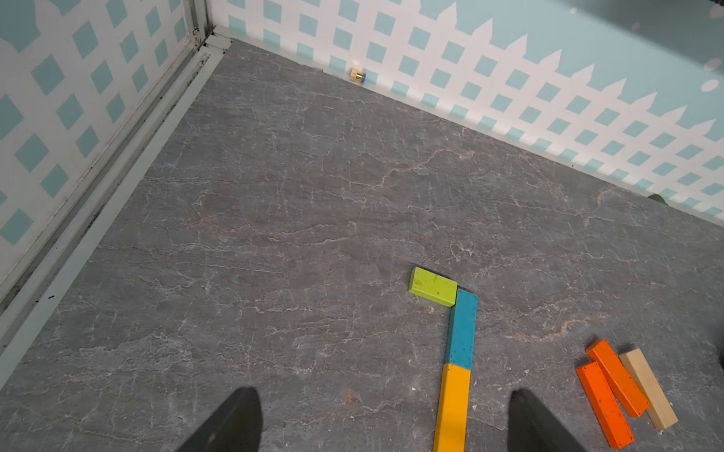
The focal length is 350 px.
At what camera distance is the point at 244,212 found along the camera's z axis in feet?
1.45

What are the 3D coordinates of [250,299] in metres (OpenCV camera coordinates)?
(-0.122, 0.076, 0.398)

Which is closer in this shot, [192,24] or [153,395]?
[153,395]

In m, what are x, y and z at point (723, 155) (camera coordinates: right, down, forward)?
(0.682, -0.124, 0.608)

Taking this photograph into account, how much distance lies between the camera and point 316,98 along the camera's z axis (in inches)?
21.78

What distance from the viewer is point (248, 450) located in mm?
97

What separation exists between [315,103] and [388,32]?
6.40 inches

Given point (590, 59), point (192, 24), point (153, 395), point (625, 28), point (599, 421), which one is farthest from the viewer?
point (192, 24)

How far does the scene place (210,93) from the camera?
0.51 m

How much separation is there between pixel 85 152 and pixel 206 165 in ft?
0.48

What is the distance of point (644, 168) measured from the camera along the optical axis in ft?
2.20

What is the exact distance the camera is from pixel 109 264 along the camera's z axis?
381mm

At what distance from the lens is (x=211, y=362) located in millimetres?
364

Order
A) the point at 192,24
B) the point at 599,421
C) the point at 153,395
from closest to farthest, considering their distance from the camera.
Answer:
the point at 153,395 < the point at 599,421 < the point at 192,24

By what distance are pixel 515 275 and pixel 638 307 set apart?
8.72 inches

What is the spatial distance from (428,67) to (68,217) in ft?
1.79

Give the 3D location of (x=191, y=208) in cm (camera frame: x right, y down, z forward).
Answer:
(-20.2, -2.1, 42.8)

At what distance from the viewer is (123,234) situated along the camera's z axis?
15.66 inches

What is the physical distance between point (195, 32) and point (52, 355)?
481 millimetres

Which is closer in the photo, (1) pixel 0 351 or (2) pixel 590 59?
(1) pixel 0 351

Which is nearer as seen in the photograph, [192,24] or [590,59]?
[590,59]

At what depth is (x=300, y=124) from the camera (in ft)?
1.71

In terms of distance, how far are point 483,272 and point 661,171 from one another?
494mm
